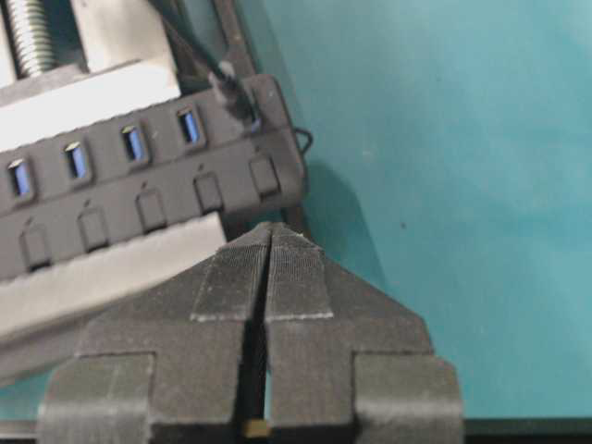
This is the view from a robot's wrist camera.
**Question:** Between the surface at [272, 169] and the surface at [318, 153], which is at greater depth?
**Answer:** surface at [318, 153]

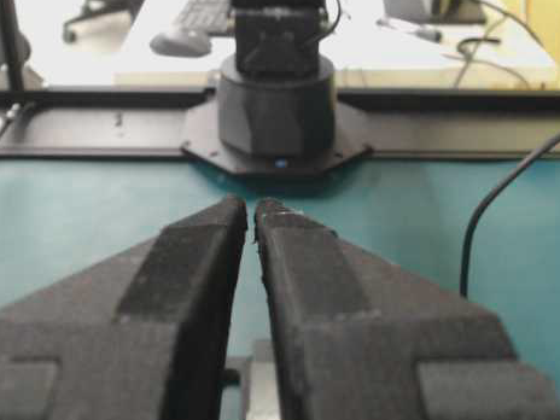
**Question:** Between the surface at [460, 196] and the surface at [520, 56], which is at greater depth?
**Answer:** surface at [520, 56]

